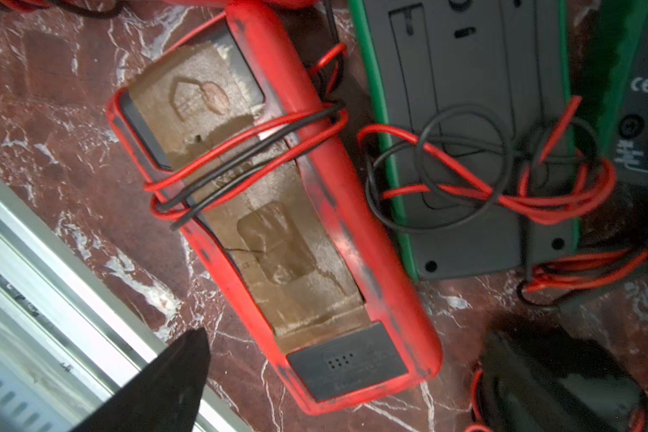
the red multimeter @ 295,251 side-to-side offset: left by 2.1 centimetres
